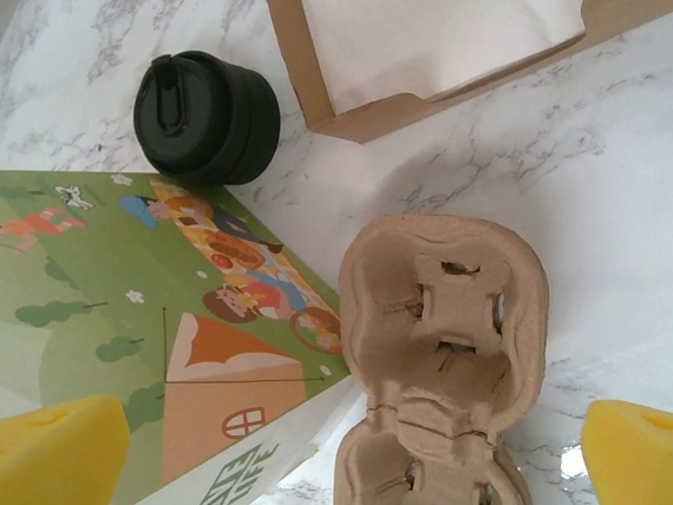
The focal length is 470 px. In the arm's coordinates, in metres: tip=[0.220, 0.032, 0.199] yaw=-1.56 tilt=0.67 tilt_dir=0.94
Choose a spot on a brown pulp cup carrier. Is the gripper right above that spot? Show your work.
Brown pulp cup carrier: at (439, 320)
Where the gripper would land: (518, 310)
Offset right in the picture ≈ -0.053 m
Offset up in the picture ≈ -0.017 m
Picture right, in the arm's axes = (cos(yaw), sin(yaw)) = (cos(-1.56), sin(-1.56)) = (0.011, -1.000)
Picture up, in the arm's axes = (-sin(yaw), cos(yaw)) = (1.000, 0.011)
Move = offset right × picture right + offset up × picture up = -0.053 × (0.011, -1.000) + (-0.017) × (1.000, 0.011) = (-0.018, 0.053) m
New position = tip + move = (0.220, 0.032) + (-0.018, 0.053) = (0.202, 0.085) m
Length of the move = √((-0.018)² + 0.053²) = 0.056 m
Lined up (within 0.02 m)? 0.056 ≥ 0.02, so no
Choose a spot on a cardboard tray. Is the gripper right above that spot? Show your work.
Cardboard tray: at (288, 27)
Where the gripper would land: (518, 310)
Offset right in the picture ≈ -0.135 m
Offset up in the picture ≈ 0.154 m
Picture right, in the arm's axes = (cos(yaw), sin(yaw)) = (cos(-1.56), sin(-1.56)) = (0.011, -1.000)
Picture up, in the arm's axes = (-sin(yaw), cos(yaw)) = (1.000, 0.011)
Move = offset right × picture right + offset up × picture up = -0.135 × (0.011, -1.000) + 0.154 × (1.000, 0.011) = (0.153, 0.137) m
New position = tip + move = (0.220, 0.032) + (0.153, 0.137) = (0.373, 0.169) m
Length of the move = √(0.153² + 0.137²) = 0.205 m
Lined up (within 0.02 m)? 0.205 ≥ 0.02, so no
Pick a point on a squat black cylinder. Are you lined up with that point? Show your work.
Squat black cylinder: at (204, 118)
Where the gripper would land: (518, 310)
Offset right in the picture ≈ -0.193 m
Offset up in the picture ≈ 0.105 m
Picture right, in the arm's axes = (cos(yaw), sin(yaw)) = (cos(-1.56), sin(-1.56)) = (0.011, -1.000)
Picture up, in the arm's axes = (-sin(yaw), cos(yaw)) = (1.000, 0.011)
Move = offset right × picture right + offset up × picture up = -0.193 × (0.011, -1.000) + 0.105 × (1.000, 0.011) = (0.103, 0.194) m
New position = tip + move = (0.220, 0.032) + (0.103, 0.194) = (0.323, 0.226) m
Length of the move = √(0.103² + 0.194²) = 0.220 m
Lined up (within 0.02 m)? 0.220 ≥ 0.02, so no
